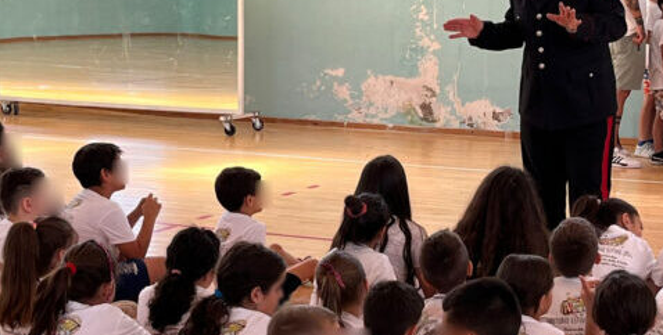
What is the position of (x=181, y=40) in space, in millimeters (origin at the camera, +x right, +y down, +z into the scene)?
(-1148, -968, 9621)

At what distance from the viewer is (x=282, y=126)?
383 inches

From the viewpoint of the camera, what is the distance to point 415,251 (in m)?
4.23

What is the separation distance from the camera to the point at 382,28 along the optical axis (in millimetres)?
9440

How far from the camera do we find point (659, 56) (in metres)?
8.18

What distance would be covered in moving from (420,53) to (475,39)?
433 centimetres

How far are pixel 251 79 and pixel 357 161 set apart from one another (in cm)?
209

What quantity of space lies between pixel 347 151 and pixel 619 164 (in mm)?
1792

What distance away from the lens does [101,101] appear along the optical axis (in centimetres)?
987

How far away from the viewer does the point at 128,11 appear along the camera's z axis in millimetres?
9763

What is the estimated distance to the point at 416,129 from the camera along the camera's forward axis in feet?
31.0

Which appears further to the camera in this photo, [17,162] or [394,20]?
[394,20]

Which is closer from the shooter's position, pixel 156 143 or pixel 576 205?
pixel 576 205

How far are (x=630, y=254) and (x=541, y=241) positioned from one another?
1.06ft

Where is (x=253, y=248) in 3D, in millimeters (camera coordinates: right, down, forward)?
(-204, 211, 3279)

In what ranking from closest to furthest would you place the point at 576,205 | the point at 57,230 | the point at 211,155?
the point at 57,230, the point at 576,205, the point at 211,155

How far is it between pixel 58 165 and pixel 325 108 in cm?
259

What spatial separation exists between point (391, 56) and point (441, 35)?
426 mm

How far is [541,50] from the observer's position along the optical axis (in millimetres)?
4973

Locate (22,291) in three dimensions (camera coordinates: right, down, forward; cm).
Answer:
(-89, 36, 362)

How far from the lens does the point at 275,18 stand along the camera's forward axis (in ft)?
32.1

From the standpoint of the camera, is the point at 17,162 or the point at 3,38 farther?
the point at 3,38

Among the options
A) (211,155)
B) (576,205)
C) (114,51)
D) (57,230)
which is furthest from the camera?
(114,51)
